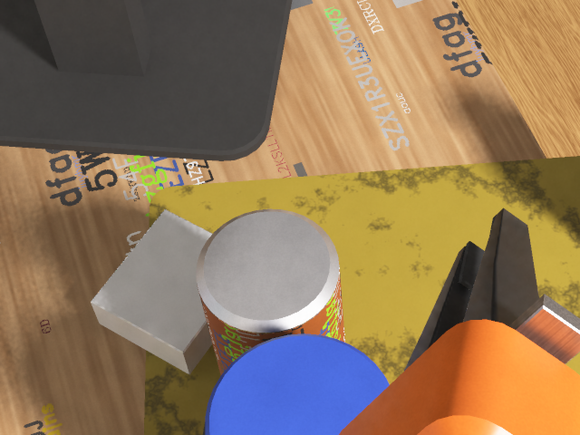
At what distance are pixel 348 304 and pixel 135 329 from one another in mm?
118

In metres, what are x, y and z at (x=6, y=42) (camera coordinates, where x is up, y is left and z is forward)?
(0.113, 0.182, 0.816)

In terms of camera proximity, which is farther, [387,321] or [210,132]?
[210,132]

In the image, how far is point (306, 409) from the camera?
0.517 metres

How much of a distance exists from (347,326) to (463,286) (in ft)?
0.907

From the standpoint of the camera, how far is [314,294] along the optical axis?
1.866 feet

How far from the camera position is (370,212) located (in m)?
0.736

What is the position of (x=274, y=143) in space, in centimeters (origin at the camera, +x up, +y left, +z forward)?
(4.5, 1.0, 76.9)

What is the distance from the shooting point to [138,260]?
2.292ft

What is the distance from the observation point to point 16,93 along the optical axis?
0.792m

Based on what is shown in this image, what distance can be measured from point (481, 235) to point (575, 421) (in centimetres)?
40.1

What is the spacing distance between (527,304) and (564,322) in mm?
43

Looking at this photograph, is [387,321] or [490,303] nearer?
[490,303]

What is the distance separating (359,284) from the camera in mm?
711

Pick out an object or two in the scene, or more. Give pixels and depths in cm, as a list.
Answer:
- box [159, 294]: 68.6 cm

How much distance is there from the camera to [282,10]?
2.670 ft

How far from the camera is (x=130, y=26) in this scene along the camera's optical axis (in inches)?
29.65

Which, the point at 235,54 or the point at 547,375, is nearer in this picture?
the point at 547,375
